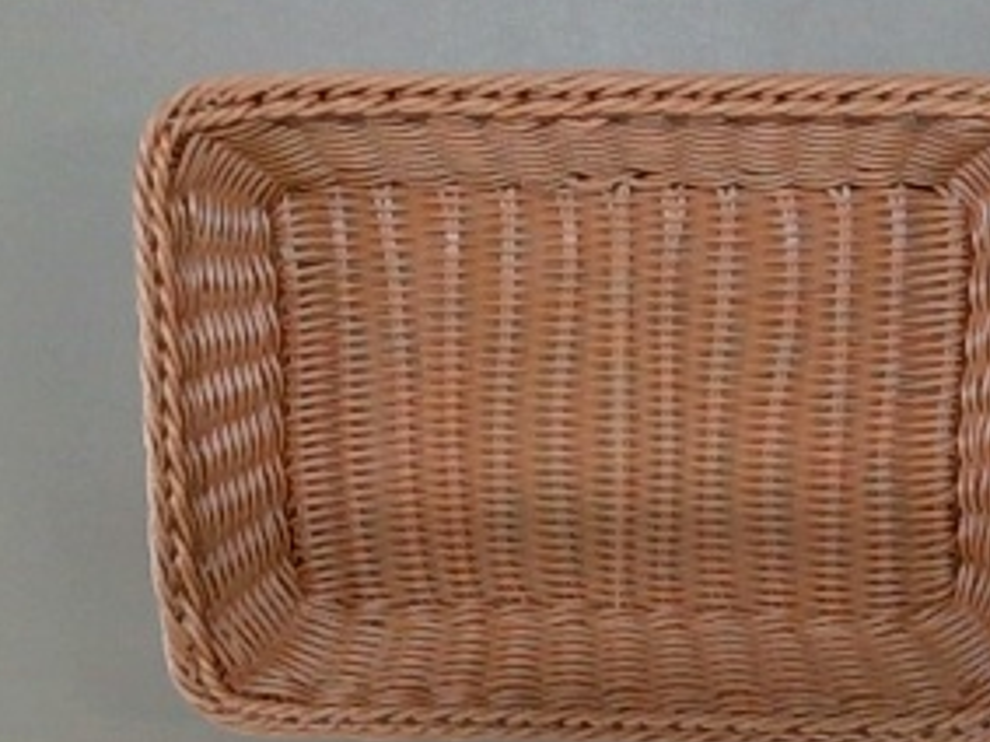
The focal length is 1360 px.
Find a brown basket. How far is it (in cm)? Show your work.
Pixel: (634, 407)
Edges: (613, 737), (621, 76)
Size in the image = √((621 − 613)² + (737 − 76)²) = 661 px
Actual size ≈ 24.5 cm
Depth = focal length × actual size / size in the image = 1360 × 24.5 / 661 = 50.4 cm
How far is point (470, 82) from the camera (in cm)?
47.6
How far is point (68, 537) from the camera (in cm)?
57.2
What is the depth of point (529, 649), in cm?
55.4
